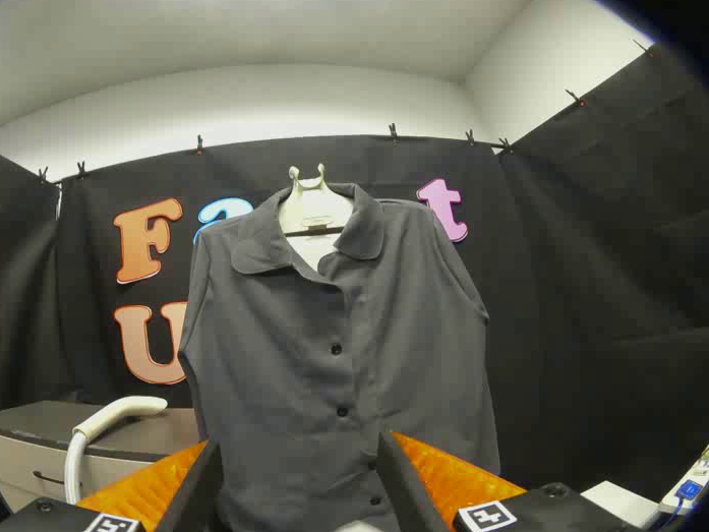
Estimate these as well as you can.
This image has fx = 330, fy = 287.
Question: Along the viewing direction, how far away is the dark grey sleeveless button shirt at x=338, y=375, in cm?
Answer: 40.7 centimetres

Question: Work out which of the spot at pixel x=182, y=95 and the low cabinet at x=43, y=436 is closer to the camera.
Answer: the low cabinet at x=43, y=436

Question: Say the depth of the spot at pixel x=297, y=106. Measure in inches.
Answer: 72.1 inches

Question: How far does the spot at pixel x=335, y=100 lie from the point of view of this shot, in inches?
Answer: 75.2 inches

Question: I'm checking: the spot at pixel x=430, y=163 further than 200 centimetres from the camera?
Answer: nope

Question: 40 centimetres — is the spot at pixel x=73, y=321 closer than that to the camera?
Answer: nope

